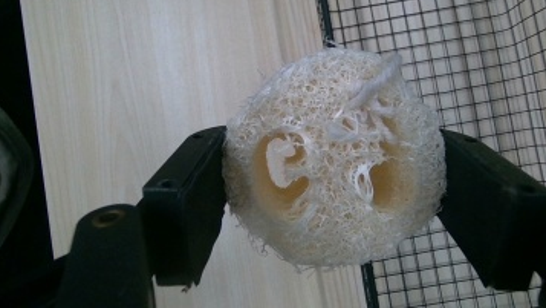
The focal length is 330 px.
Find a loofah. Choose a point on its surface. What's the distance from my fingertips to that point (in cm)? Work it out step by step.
Where the fingertips would meet: pixel (322, 143), depth ≈ 11.2 cm
Loofah: pixel (334, 163), depth ≈ 7.5 cm
Forward = object depth − fingertip depth = 7.5 − 11.2 = -3.7 cm
Right of the fingertips ≈ 0.0 cm
Down from the fingertips ≈ 0.2 cm
Total distance = √(forward² + right² + down²) = √((-3.7)² + 0.0² + 0.2²) = 3.7 cm
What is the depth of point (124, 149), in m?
0.267
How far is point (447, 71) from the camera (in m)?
0.260
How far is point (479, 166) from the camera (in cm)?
7.3
